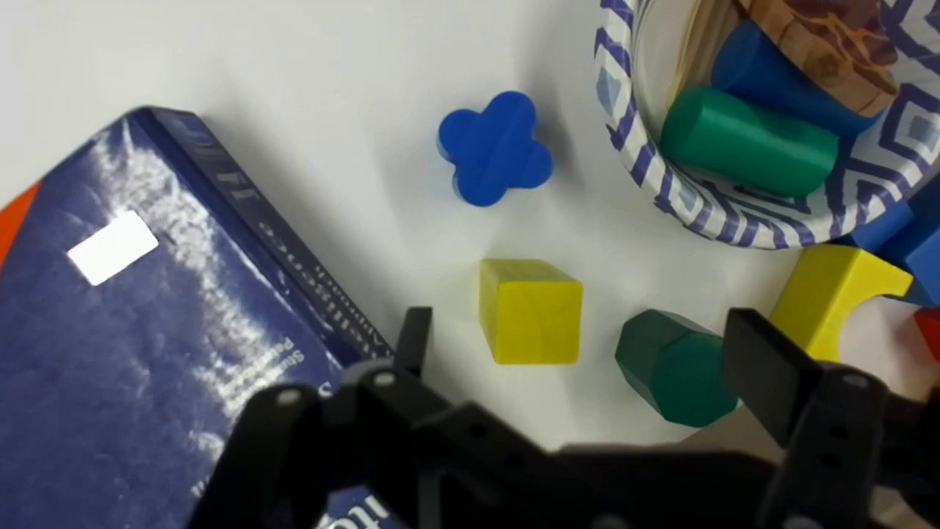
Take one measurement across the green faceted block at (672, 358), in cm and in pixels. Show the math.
True size: about 5.5 cm
Edges: (631, 319), (728, 412)
Apparent size = sqrt((728 - 631)^2 + (412 - 319)^2) = 134 px
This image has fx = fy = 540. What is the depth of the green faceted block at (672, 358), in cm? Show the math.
Depth = focal length * true size / apparent size = 540 * 5.5 / 134 = 22.2 cm
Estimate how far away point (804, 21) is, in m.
0.187
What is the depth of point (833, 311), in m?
0.230
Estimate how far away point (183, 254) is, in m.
0.181
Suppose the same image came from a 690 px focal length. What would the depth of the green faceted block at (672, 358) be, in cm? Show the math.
Depth = focal length * true size / apparent size = 690 * 5.5 / 134 = 28.3 cm
